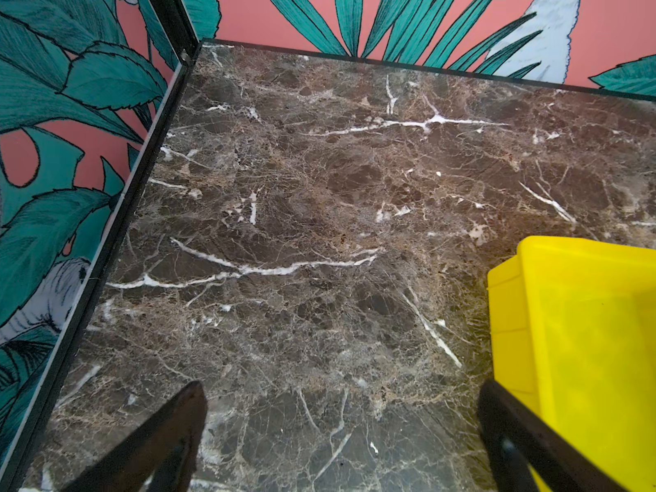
<question>Can you tell how far the spot at 352,403 is from the camera?
(A) 12.5 centimeters
(B) 54.7 centimeters
(C) 26.1 centimeters</question>
<answer>(C)</answer>
<question>Can you tell how far the spot at 397,82 is from the camera?
(A) 39.6 centimeters
(B) 69.7 centimeters</question>
<answer>(A)</answer>
<question>Can you tell how far the spot at 85,162 is from the camera?
(A) 15.4 centimeters
(B) 3.4 centimeters
(C) 32.8 centimeters
(D) 7.3 centimeters</question>
<answer>(C)</answer>
<question>Can you tell how far the spot at 172,33 is from the camera?
(A) 42.9 centimeters
(B) 74.0 centimeters</question>
<answer>(A)</answer>
<question>Can you tell how far the spot at 470,67 is from the camera?
(A) 42.9 centimeters
(B) 72.5 centimeters
(C) 25.4 centimeters
(D) 122.5 centimeters</question>
<answer>(A)</answer>
<question>Can you tell how far the spot at 385,192 is from the camera?
(A) 33.6 centimeters
(B) 7.3 centimeters
(C) 15.6 centimeters
(D) 72.1 centimeters</question>
<answer>(A)</answer>
<question>What is the distance between the camera and the spot at 408,437?
(A) 37.2 centimeters
(B) 25.2 centimeters</question>
<answer>(B)</answer>
